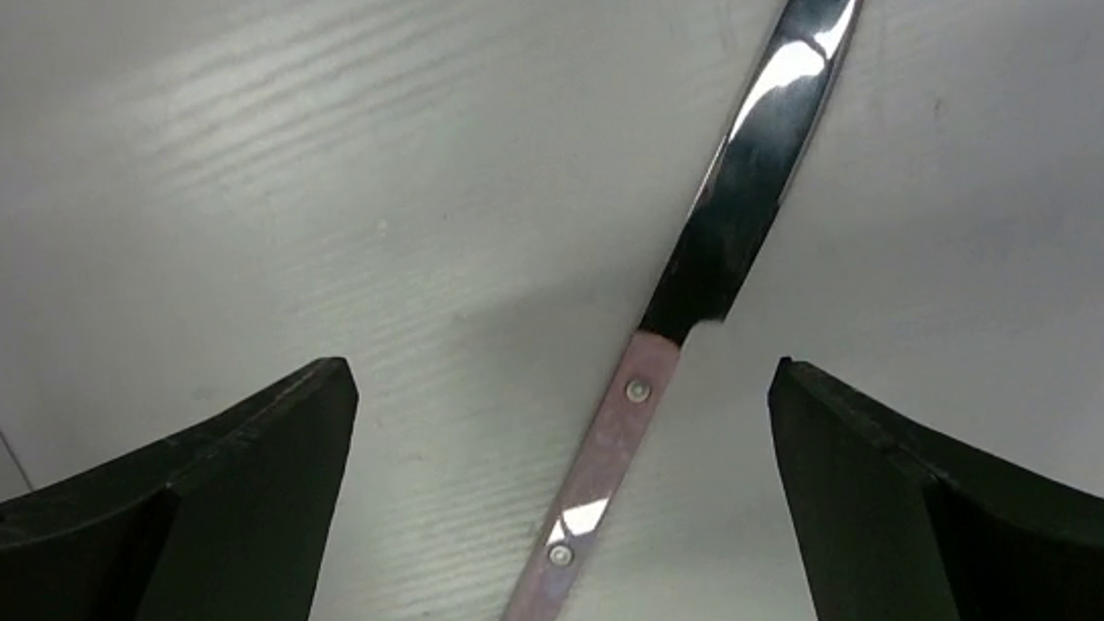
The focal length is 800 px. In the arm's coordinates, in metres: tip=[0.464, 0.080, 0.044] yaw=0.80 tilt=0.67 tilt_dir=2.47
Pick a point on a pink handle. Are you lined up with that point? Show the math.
Pink handle: pixel (589, 520)
Spot straight below the gripper: (572, 326)
Offset right in the image: about 0.004 m
Offset up in the image: about -0.050 m
Image right, in the arm's axes = (cos(yaw), sin(yaw)) = (cos(0.80), sin(0.80)) = (0.697, 0.717)
Image up, in the arm's axes = (-sin(yaw), cos(yaw)) = (-0.717, 0.697)
Move = offset right * image right + offset up * image up = 0.004 * (0.697, 0.717) + (-0.050) * (-0.717, 0.697) = (0.039, -0.032) m
Target = tip + move = (0.464, 0.080) + (0.039, -0.032) = (0.503, 0.048) m
Length of the move = sqrt(0.039^2 + (-0.032)^2) = 0.050 m
Lined up (within 0.02 m)? 0.050 >= 0.02, so no
